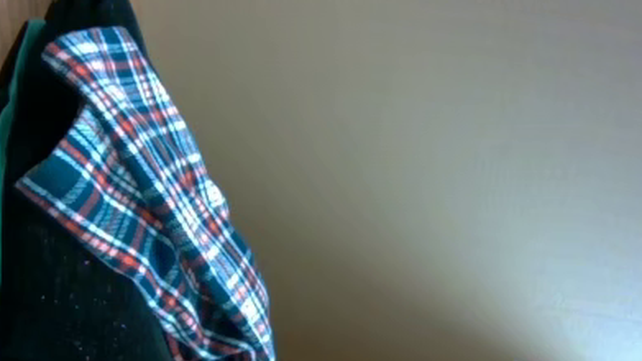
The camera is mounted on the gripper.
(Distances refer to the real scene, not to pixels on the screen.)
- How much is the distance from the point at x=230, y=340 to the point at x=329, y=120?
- 302 mm.
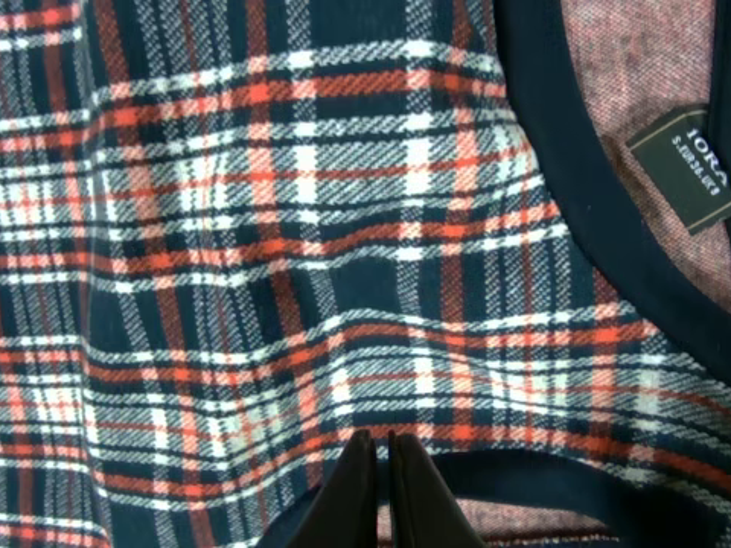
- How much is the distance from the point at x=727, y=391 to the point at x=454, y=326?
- 70 mm.
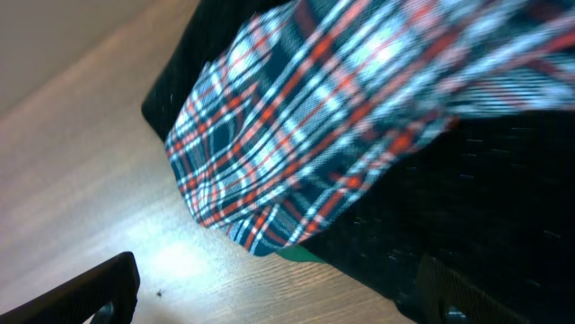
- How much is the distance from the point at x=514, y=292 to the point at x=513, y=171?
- 62 mm.
